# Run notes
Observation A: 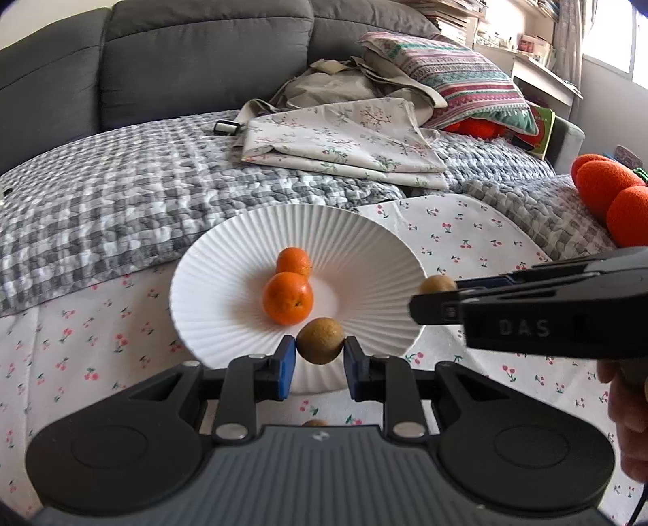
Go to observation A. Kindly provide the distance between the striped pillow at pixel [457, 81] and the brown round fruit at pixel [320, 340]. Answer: About 63.3 centimeters.
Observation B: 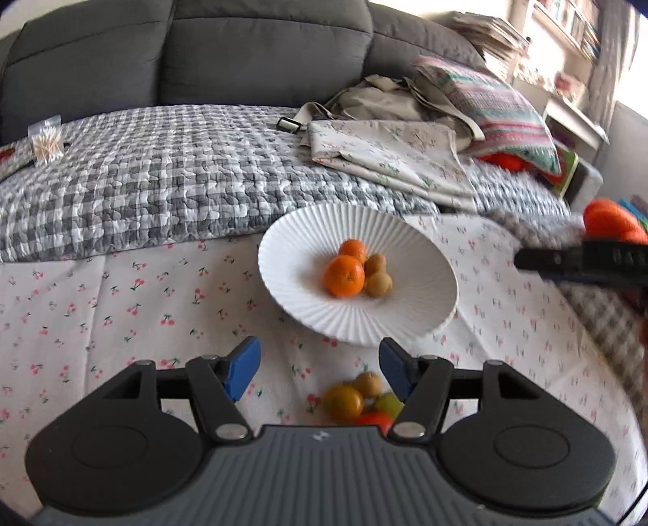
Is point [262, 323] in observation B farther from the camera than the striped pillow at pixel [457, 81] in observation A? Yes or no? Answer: No.
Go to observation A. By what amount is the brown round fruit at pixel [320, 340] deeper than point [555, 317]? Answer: About 7.2 centimeters.
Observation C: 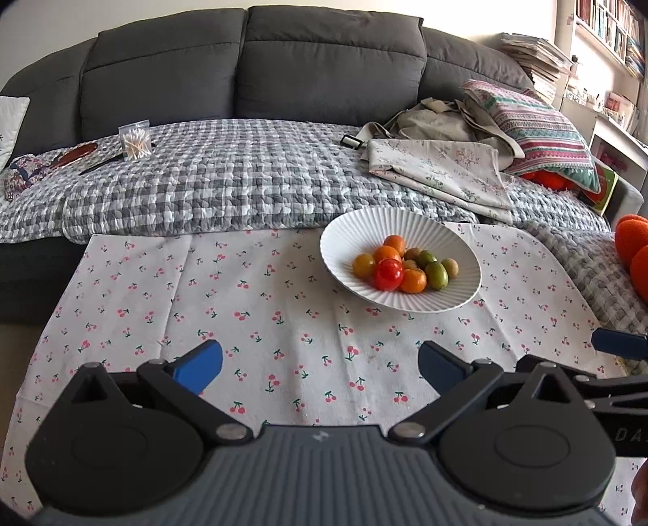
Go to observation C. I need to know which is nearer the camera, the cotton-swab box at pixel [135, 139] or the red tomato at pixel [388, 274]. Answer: The red tomato.
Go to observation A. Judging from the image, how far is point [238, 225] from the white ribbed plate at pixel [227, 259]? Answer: About 4.3 centimeters.
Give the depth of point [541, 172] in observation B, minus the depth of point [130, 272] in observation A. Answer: 40.4 centimeters.
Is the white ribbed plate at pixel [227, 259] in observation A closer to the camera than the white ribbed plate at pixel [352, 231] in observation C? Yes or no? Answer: Yes.
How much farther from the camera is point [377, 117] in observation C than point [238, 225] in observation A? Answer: 51.5 centimeters.
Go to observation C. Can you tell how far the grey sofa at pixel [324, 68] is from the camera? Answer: About 75.4 centimeters.
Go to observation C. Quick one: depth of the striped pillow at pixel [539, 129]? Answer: About 56.2 centimeters.
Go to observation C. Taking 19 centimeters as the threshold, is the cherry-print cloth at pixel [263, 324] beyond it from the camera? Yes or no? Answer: Yes.
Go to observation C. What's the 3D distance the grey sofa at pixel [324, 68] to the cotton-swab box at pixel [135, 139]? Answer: About 57.9 centimeters.
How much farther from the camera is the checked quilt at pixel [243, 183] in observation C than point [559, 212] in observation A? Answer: 12.2 centimeters.
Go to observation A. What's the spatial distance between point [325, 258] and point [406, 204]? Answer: About 15.0 centimeters.
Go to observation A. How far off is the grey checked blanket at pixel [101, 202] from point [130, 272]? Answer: About 9.9 centimeters.
